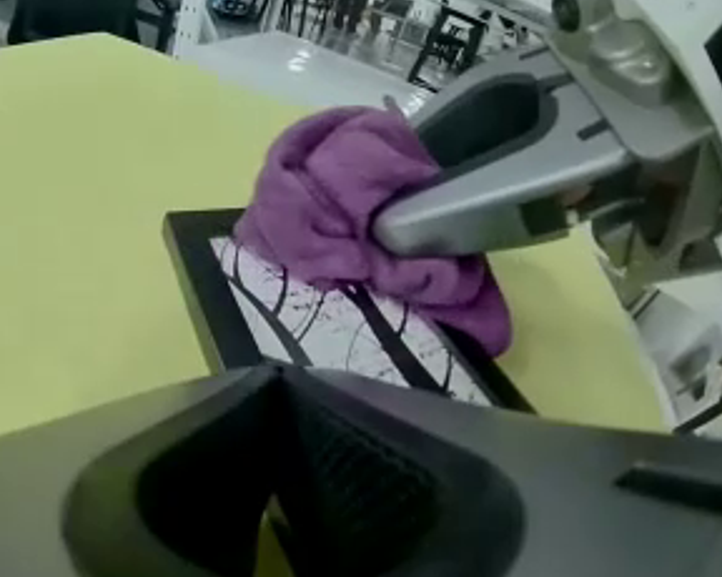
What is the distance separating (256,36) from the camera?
96.5 cm

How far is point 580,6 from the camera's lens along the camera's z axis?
0.113 meters

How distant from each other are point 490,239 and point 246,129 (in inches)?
8.60

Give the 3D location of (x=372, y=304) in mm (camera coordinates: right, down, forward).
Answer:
(5, 8, 180)

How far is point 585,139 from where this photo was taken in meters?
0.122

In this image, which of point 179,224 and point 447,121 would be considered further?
point 447,121

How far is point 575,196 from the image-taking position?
12.9 cm

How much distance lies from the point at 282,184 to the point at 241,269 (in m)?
0.041

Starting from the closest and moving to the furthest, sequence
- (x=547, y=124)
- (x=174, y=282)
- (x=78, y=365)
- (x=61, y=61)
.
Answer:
1. (x=78, y=365)
2. (x=547, y=124)
3. (x=174, y=282)
4. (x=61, y=61)

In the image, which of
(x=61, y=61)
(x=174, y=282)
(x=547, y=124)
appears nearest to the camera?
(x=547, y=124)

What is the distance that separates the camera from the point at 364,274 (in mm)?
178

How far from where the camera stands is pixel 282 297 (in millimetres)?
161

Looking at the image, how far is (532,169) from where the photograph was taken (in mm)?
129

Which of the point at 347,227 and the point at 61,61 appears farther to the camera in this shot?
the point at 61,61

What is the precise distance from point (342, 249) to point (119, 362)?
10.2cm

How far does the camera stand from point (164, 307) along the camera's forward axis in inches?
5.73

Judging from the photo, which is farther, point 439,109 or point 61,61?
point 61,61

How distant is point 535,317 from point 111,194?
272 millimetres

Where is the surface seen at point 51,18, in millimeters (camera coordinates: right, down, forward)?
(-1024, -875, 772)

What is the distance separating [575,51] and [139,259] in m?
0.211

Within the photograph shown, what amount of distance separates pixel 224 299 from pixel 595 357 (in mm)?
245

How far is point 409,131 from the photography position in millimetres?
160

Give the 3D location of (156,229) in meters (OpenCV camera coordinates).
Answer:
(-0.101, -0.026, 0.169)
